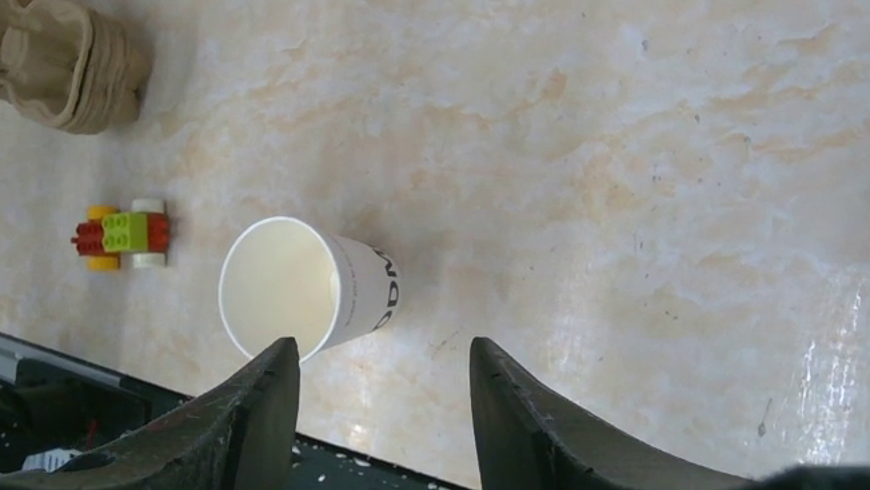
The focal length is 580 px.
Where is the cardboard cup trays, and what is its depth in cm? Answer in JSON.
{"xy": [46, 56], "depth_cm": 51.6}
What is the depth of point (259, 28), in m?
0.486
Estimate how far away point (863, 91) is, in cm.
30.4
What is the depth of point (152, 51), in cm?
54.3
